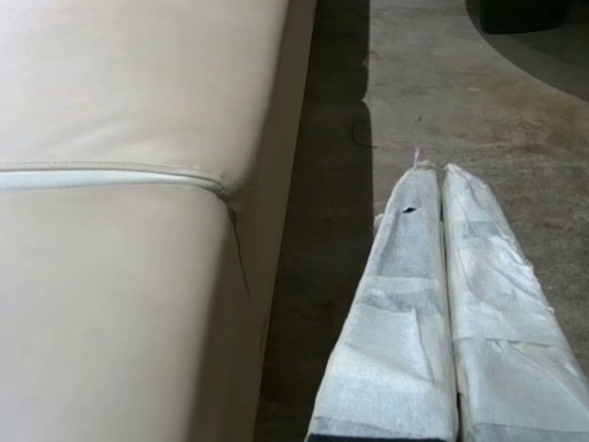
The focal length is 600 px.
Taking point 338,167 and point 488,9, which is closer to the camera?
point 338,167

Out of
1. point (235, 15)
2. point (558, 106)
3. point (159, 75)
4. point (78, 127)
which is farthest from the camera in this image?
point (558, 106)

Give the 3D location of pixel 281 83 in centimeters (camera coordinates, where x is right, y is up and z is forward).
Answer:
(-1.3, 15.7, 68.6)

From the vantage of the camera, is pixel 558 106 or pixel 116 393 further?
pixel 558 106

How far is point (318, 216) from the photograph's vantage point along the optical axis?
3.463 ft

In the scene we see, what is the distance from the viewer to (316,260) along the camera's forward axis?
0.985 m

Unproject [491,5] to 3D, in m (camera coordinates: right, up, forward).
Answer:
(0.487, 0.533, 1.402)

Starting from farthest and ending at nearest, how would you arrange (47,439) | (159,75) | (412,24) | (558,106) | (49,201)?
(412,24) → (558,106) → (159,75) → (49,201) → (47,439)

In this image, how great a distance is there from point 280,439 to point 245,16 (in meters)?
0.527

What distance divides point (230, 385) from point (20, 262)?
17.2 centimetres

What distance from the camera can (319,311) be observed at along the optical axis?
0.914m

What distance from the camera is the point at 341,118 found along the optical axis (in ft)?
4.106

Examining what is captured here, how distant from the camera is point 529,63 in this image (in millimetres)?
1361

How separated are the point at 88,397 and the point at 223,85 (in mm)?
333

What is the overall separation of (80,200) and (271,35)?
30.2 centimetres

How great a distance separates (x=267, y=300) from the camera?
675 mm

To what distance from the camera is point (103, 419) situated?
0.343 metres

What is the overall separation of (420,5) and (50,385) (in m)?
1.505

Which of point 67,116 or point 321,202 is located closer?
point 67,116

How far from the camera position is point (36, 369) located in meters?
0.371

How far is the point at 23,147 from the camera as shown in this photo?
53.5 cm

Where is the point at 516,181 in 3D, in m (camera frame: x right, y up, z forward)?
(0.422, 0.076, 1.078)

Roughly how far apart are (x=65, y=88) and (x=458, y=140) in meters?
0.800
